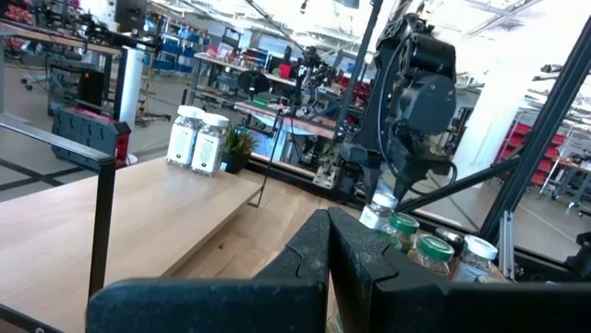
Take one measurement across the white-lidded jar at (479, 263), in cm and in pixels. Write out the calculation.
True size: about 4.5 cm
Edge pixels: (460, 257), (491, 267)
Size in pixels = sqrt((491 - 460)^2 + (267 - 257)^2) = 33 px
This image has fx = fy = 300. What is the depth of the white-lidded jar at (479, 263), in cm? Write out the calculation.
Distance from the camera = focal length * true size / size in pixels = 300 * 4.5 / 33 = 40.9 cm
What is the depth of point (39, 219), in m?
0.302
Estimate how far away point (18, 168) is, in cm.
200.9
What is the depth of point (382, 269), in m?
0.062
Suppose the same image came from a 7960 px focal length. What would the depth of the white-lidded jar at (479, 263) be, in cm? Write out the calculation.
Distance from the camera = focal length * true size / size in pixels = 7960 * 4.5 / 33 = 1085.5 cm
